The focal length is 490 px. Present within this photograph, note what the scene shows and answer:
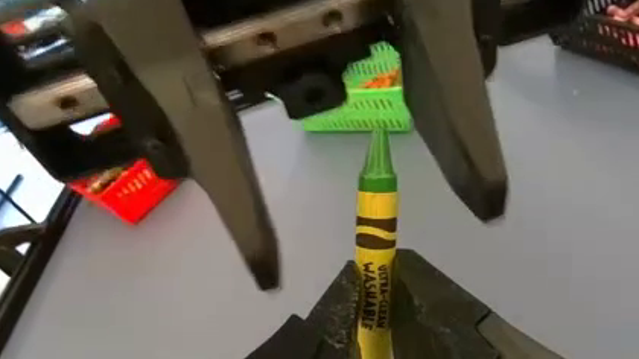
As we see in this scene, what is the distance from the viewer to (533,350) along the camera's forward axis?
0.062 m

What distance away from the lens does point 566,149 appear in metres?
0.376

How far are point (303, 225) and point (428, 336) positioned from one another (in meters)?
0.352

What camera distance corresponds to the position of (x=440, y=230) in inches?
14.25

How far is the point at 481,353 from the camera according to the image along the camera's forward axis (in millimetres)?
62

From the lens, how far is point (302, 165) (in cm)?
48.6

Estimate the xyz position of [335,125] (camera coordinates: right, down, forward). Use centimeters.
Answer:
(1.6, -5.4, 49.6)

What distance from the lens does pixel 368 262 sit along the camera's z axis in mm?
95

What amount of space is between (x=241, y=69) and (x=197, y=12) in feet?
0.067

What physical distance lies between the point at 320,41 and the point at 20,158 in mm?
3477

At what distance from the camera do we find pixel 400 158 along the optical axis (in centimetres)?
43.8

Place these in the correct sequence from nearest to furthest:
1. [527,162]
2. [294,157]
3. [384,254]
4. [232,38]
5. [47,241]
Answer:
[384,254]
[232,38]
[527,162]
[294,157]
[47,241]

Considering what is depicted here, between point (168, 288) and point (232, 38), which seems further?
point (168, 288)

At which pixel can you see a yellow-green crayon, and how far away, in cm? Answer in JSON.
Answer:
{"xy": [373, 270], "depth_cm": 9.4}

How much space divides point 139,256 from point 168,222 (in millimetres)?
44

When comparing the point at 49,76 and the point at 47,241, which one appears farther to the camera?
the point at 47,241

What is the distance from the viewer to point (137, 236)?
1.633 feet

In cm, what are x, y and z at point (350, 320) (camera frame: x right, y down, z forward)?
(0.5, 2.1, 7.2)
